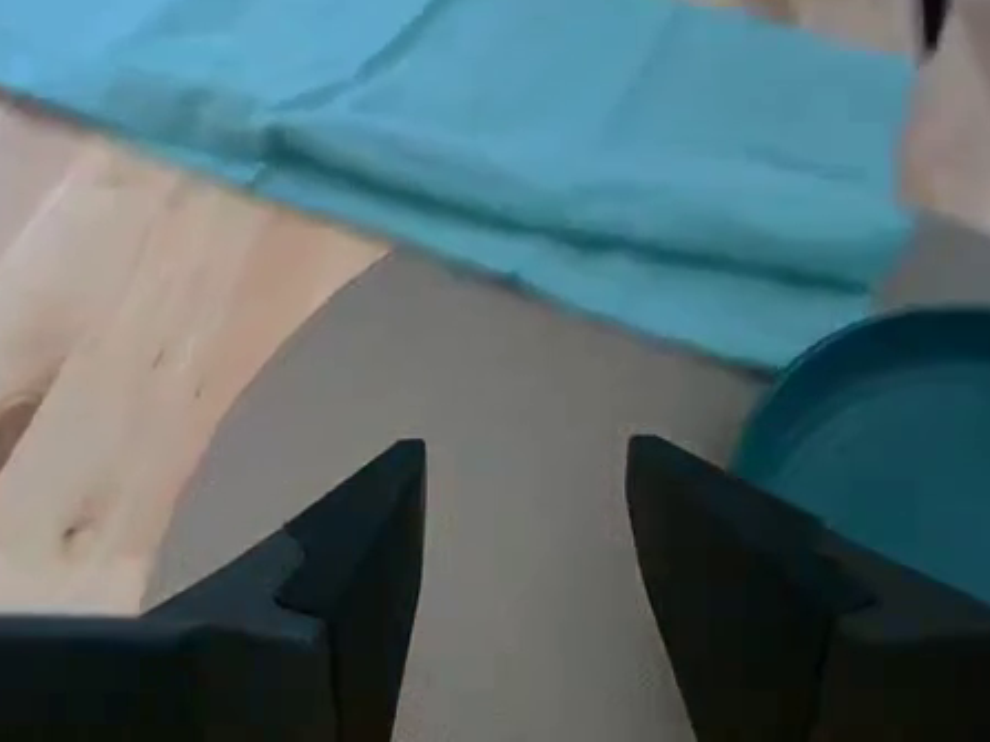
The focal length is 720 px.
How far is the teal plate near (957, 430) beyond where the jaws currently end, along the gripper axis (cm)? Answer in JSON.
Answer: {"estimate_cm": 9.7}
Tell me the sideways distance I'd have to cover to line up with the teal plate near (957, 430). Answer in cm. Answer in JSON. Positive means right.
Answer: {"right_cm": 13.8}
How far forward must the end effector still travel before its fingertips draw level with the light blue napkin near (619, 142) (cm)? Answer in JSON.
Answer: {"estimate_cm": 22.4}
In this picture, the light blue napkin near (619, 142) is left of the gripper or right? Answer in JSON.
Answer: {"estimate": "right"}
